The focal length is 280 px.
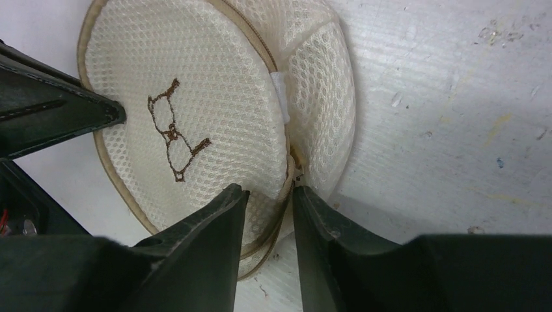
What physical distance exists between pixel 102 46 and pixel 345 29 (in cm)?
14.4

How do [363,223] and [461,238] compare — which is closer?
[461,238]

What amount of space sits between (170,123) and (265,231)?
84 millimetres

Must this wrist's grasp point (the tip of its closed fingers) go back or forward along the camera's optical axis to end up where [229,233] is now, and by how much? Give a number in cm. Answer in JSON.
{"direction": "back", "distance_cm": 4.3}

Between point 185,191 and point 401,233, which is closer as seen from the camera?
point 401,233

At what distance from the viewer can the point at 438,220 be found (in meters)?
0.128

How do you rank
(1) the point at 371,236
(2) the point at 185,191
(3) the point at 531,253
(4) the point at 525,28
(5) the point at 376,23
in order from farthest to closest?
(2) the point at 185,191, (5) the point at 376,23, (4) the point at 525,28, (1) the point at 371,236, (3) the point at 531,253

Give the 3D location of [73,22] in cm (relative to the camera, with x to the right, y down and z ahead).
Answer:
(-17.9, -11.9, 24.9)

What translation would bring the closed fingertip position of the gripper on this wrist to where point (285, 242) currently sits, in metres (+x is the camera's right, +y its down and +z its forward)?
(0.010, 0.034, 0.021)

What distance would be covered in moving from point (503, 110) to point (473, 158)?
0.86 inches

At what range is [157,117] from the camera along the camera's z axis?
0.563 ft

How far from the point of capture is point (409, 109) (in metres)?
0.128

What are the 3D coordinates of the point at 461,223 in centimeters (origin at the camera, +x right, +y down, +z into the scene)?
(8.3, 3.0, 12.3)

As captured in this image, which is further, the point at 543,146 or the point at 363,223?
the point at 363,223

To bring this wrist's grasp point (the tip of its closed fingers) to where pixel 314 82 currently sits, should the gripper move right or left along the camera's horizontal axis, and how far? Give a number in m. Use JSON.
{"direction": "right", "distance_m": 0.022}

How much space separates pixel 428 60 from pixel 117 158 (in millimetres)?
208

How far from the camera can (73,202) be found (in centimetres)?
29.2

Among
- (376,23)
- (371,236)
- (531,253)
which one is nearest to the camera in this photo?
(531,253)

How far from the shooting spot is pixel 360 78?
5.37 inches

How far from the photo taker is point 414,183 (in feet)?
0.430

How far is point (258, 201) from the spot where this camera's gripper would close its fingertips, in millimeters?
8

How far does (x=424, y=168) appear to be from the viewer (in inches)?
5.04

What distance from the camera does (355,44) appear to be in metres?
0.135

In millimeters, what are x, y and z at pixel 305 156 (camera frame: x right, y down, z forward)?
(16, 0, 145)

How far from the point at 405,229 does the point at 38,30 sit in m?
0.370

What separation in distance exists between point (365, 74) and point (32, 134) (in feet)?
0.664

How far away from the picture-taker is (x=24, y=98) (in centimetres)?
16.9
